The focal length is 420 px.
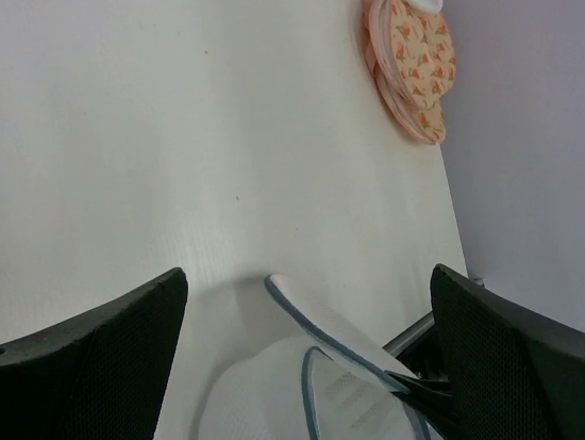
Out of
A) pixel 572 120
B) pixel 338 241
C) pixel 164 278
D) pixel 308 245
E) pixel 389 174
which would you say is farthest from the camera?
pixel 572 120

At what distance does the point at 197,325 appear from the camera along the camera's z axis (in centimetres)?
32.9

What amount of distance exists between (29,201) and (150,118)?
4.39 inches

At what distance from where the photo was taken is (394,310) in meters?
0.565

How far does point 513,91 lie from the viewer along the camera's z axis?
0.776 metres

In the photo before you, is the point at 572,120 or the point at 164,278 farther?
the point at 572,120

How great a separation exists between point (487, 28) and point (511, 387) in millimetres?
883

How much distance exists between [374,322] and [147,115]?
0.359m

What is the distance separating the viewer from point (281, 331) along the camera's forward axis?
0.396 metres

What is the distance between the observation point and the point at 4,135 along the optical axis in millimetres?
253

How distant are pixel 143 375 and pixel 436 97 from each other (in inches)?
26.17

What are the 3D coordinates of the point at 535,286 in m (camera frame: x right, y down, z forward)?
(0.477, 0.129, 0.792)

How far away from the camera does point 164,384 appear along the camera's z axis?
0.411 ft

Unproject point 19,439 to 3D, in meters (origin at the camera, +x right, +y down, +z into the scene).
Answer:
(-0.044, 0.035, 0.068)

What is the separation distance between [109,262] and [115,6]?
19.7cm

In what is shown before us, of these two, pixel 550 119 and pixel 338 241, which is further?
pixel 550 119

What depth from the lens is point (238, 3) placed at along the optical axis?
43.3 cm

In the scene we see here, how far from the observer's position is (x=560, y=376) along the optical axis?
0.224ft

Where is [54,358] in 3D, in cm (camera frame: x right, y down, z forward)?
(-4.3, 2.5, 7.6)

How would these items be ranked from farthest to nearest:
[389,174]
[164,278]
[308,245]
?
1. [389,174]
2. [308,245]
3. [164,278]

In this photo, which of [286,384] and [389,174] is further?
[389,174]

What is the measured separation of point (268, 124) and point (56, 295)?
0.845 ft

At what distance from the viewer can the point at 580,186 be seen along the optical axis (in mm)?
723
